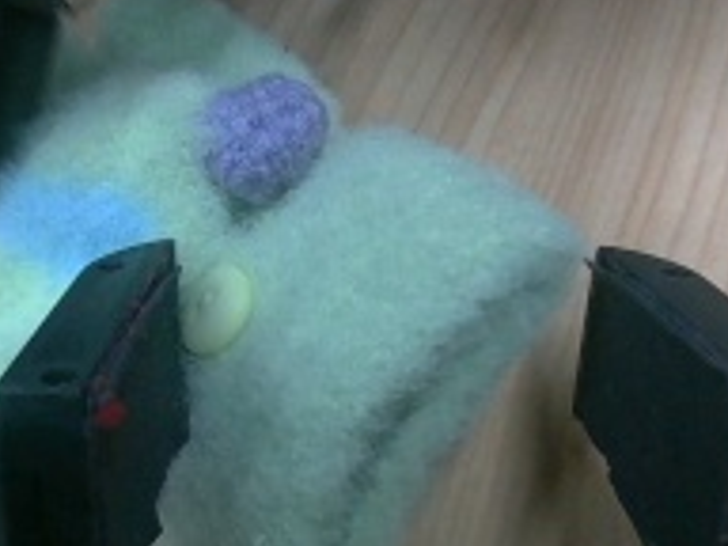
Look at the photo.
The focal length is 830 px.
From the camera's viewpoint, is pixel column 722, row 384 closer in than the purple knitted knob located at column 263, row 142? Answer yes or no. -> Yes
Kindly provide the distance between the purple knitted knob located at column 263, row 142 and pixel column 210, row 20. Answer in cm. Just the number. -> 4.6
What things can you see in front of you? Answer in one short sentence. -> I can see a fuzzy soft item with a knitted knob and a button on it, a wood-grain surface, and my two dark gripper fingers.
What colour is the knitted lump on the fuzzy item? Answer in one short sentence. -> The knitted lump is purple.
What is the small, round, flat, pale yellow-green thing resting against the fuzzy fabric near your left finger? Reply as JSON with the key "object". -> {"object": "button"}
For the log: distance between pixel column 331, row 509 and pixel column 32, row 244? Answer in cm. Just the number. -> 5.2
